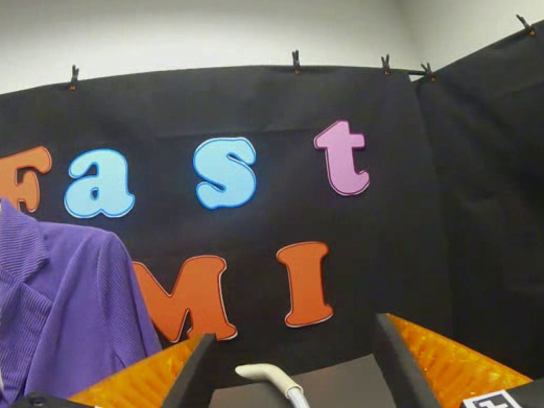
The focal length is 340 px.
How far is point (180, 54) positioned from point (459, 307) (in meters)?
1.865

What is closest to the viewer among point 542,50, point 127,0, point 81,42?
point 542,50

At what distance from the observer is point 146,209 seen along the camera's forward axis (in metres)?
0.960

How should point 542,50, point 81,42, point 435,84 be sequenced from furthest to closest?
1. point 81,42
2. point 435,84
3. point 542,50

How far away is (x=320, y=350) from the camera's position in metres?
1.019

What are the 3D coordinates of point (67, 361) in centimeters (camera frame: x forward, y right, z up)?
(29.6, -23.4, -20.4)

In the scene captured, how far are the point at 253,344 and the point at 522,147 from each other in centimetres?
116.9

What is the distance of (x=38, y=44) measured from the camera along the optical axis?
1.348 meters

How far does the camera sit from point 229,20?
169.2cm

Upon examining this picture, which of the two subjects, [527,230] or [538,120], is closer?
[538,120]

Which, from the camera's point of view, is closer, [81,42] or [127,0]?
[81,42]

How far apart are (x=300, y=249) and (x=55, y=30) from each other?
185.7 cm

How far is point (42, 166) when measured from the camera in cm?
90.5

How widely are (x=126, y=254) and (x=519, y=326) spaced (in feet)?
4.155

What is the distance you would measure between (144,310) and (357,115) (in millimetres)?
1119

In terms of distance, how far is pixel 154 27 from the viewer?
60.99 inches

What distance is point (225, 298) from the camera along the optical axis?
970 millimetres

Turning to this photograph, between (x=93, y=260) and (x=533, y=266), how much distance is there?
4.089 feet

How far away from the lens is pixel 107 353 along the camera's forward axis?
1.038 ft

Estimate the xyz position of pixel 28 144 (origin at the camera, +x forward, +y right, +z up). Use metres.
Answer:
(0.917, -0.817, 0.219)

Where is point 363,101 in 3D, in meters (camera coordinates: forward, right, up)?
(1.256, 0.357, 0.462)

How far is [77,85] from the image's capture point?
3.333 ft

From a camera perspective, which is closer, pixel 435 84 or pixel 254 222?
pixel 254 222
